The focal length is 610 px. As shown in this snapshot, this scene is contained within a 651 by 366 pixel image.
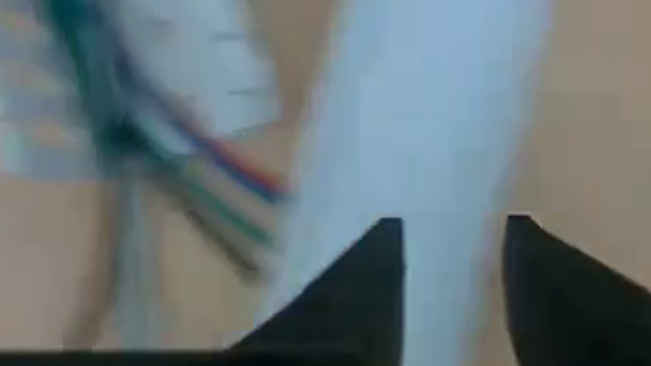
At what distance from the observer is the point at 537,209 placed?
0.507ft

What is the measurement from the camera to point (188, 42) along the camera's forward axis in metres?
0.165

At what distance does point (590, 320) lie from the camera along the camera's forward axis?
0.068m

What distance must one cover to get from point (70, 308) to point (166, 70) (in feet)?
0.215

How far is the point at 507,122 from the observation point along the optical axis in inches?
6.12

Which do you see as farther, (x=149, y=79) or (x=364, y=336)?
(x=149, y=79)

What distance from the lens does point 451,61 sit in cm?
15.7

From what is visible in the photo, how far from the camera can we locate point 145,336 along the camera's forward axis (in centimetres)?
16.4

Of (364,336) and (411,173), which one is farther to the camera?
(411,173)

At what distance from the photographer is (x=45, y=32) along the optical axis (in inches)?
6.66

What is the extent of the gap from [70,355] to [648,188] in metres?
0.151

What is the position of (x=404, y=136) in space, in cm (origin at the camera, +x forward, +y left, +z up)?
(15.8, -2.1, 1.2)

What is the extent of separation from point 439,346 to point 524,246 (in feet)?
0.239

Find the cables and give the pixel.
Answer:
(203,192)

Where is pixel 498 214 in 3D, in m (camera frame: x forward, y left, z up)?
(0.155, -0.045, -0.008)

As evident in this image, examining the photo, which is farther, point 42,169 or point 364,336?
point 42,169

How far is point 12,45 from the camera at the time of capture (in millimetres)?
170

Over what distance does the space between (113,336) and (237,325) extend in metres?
0.031
